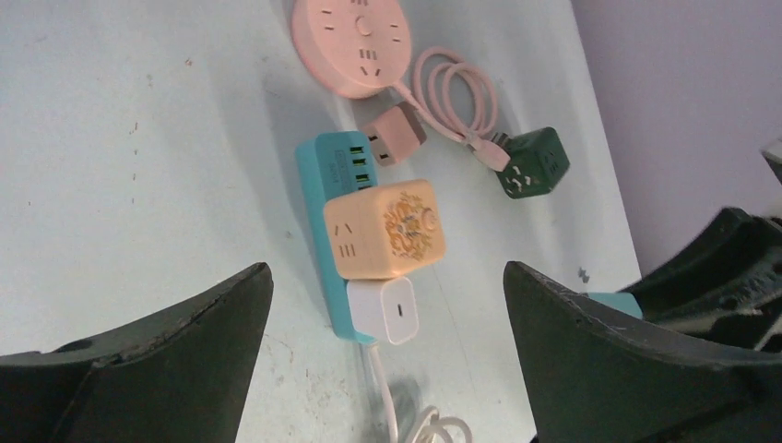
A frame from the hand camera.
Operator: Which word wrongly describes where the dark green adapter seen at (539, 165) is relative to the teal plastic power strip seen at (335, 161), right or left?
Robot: left
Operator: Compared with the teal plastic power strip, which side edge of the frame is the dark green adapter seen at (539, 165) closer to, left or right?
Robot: right
